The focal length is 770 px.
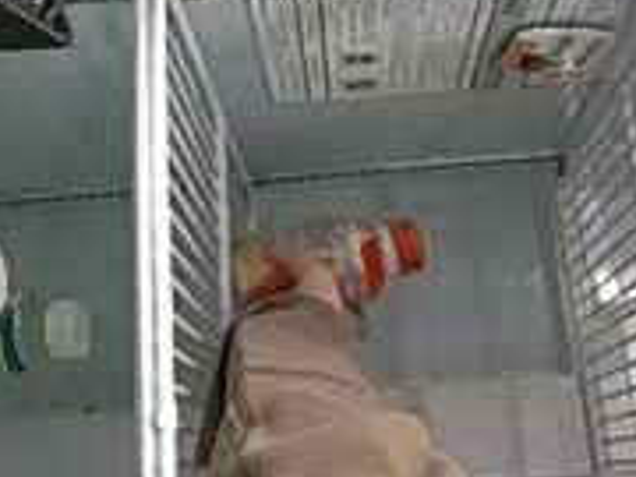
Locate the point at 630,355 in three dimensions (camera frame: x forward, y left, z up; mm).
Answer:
(580, -244, -91)

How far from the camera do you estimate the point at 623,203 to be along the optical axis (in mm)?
549

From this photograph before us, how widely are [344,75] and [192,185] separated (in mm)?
143

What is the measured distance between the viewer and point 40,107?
55.8cm

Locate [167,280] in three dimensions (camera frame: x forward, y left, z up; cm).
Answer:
(34.2, 6.5, -1.9)

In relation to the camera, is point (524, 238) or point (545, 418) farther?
point (524, 238)

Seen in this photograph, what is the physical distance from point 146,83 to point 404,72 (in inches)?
8.71

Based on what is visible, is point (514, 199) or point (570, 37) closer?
point (570, 37)

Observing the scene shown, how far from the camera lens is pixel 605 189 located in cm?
60.2

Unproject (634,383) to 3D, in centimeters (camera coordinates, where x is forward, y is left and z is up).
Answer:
(57.0, -24.3, -11.1)

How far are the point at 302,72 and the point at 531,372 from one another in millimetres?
341

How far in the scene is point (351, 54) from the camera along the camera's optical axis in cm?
50.9

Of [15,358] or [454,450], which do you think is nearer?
[15,358]

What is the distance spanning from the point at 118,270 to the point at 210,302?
0.878ft

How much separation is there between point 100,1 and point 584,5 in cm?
28.3

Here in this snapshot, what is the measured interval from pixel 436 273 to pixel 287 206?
0.498 feet

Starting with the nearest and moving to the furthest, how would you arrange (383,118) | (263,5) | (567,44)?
(263,5), (567,44), (383,118)

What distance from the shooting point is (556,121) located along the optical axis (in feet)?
2.049

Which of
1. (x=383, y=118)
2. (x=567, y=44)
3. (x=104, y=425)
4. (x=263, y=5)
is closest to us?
(x=263, y=5)

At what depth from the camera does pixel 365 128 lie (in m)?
0.616

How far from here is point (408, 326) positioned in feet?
2.290

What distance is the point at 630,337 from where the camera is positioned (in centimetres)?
53.7

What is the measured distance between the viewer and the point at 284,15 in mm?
463
